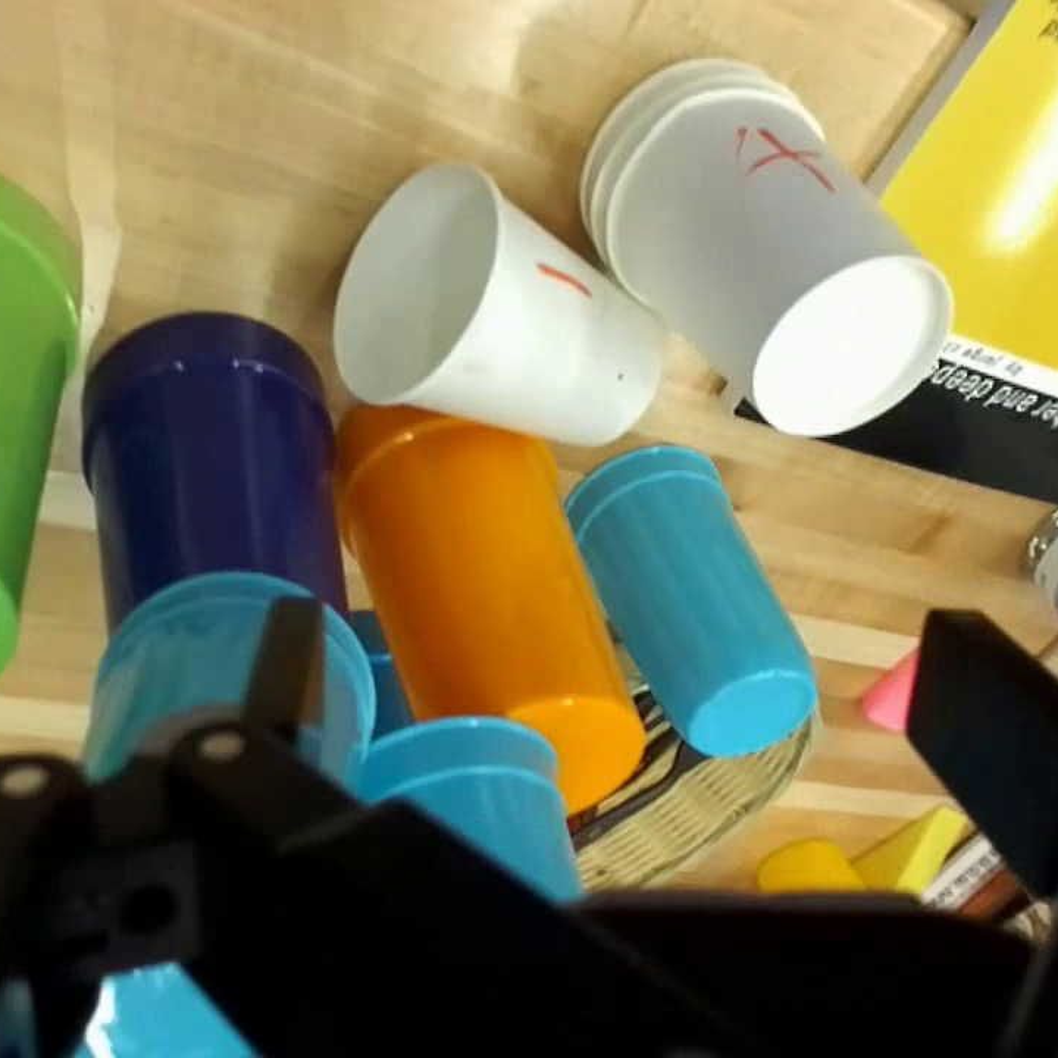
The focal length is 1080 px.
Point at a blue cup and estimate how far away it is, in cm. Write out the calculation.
Pixel: (692, 607)
Opposite edges: (620, 458), (762, 746)
Size in pixels = sqrt((762 - 620)^2 + (746 - 458)^2) = 321 px
Actual size: about 13.1 cm
Distance = focal length * actual size / size in pixels = 1080 * 13.1 / 321 = 44.1 cm
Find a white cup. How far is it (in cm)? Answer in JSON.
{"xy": [490, 332], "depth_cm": 31.6}
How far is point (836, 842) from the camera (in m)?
0.74
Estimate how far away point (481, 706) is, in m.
0.32
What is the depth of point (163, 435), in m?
0.34
